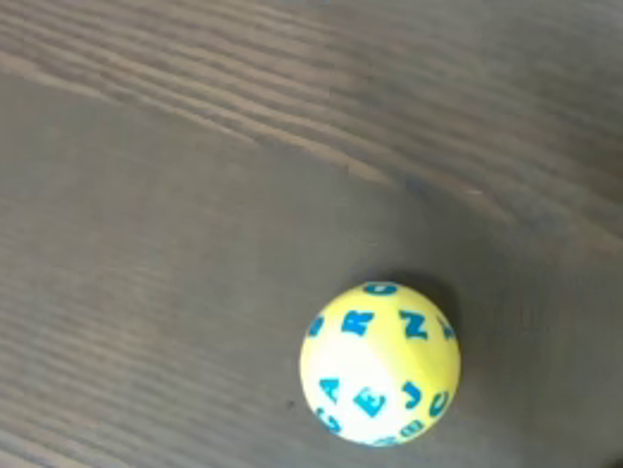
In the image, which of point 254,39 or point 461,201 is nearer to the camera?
point 461,201

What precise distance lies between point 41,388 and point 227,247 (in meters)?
0.103

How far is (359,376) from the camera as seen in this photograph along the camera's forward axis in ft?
0.978

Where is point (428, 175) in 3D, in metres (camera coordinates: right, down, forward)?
(0.060, -0.030, 0.390)

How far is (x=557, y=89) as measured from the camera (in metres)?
0.395

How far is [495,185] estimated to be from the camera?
382 millimetres

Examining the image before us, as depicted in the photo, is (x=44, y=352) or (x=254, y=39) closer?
(x=44, y=352)

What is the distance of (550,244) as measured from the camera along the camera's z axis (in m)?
0.366

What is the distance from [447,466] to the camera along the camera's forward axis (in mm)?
339

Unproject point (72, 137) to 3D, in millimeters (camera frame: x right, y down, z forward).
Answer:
(-117, -49, 429)

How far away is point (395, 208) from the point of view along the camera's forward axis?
1.268 ft

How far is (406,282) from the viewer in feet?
1.220

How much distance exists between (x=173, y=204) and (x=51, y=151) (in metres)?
0.070

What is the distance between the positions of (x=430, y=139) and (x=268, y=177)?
0.275 ft

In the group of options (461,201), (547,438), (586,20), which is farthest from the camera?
(586,20)

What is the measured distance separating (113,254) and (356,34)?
0.551 ft

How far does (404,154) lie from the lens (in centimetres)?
39.6

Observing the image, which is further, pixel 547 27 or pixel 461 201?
pixel 547 27

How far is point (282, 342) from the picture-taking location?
372mm

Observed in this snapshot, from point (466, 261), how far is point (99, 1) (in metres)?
0.249

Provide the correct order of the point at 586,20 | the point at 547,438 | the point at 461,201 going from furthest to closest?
the point at 586,20 → the point at 461,201 → the point at 547,438

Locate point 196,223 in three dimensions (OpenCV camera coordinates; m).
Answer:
(-0.053, -0.005, 0.401)

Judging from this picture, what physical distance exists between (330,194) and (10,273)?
0.154 metres
